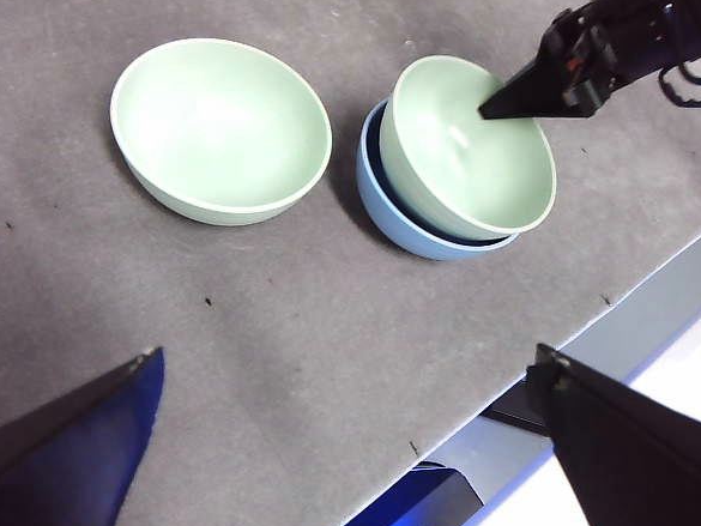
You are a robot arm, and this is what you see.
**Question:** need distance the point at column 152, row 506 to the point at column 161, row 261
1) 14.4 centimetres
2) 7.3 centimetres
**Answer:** 1

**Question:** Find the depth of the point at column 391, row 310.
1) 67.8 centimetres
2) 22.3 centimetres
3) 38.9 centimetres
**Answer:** 3

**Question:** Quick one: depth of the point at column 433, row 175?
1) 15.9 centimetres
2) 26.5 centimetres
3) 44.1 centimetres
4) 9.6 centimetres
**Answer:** 3

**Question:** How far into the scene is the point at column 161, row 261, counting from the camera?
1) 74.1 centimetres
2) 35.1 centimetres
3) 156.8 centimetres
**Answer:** 2

